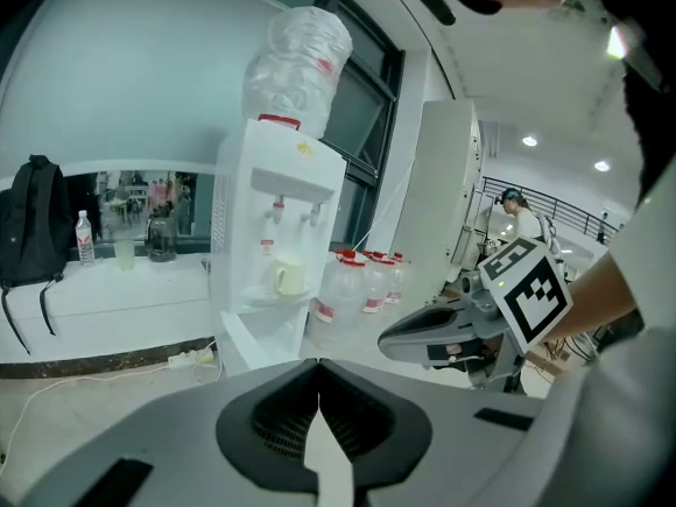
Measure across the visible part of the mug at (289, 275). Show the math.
True size ≈ 9.3 cm
Edges: (289, 258), (289, 295)
Apparent size = 295 - 258 = 37 px
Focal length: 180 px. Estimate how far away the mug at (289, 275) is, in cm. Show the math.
Distance from the camera = focal length · true size / apparent size = 180 · 9.3 / 37 = 45.2 cm
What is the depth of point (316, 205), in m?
0.435
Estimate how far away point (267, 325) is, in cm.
62.5
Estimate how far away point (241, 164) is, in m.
0.297
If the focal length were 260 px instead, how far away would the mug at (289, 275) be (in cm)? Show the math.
Distance from the camera = focal length · true size / apparent size = 260 · 9.3 / 37 = 65.4 cm
